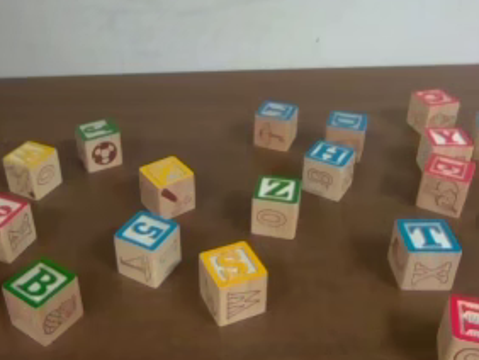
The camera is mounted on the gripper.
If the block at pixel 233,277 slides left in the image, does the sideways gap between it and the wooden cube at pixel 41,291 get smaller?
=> Yes.
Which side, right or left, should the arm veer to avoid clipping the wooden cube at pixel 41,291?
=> Right.
